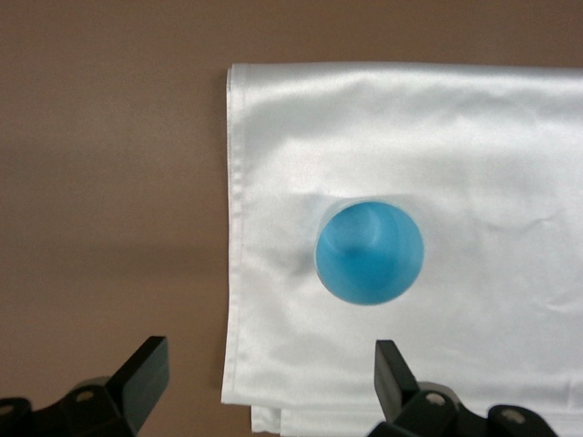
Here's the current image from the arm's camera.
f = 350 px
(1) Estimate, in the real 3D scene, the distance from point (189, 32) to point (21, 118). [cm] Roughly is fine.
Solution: 17
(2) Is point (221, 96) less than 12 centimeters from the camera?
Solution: No
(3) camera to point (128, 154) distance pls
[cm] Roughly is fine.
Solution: 31
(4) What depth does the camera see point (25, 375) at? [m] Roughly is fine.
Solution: 0.35
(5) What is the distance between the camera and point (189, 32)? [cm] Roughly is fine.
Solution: 29
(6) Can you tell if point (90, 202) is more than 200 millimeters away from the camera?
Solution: Yes
